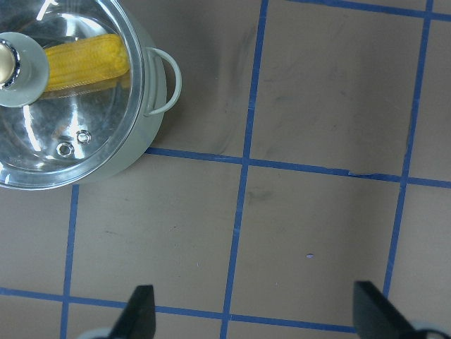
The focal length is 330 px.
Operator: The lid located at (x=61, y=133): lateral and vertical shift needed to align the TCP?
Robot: Just 213 mm to the left and 79 mm up.
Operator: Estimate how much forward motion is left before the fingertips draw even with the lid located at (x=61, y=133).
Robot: Around 243 mm to go.
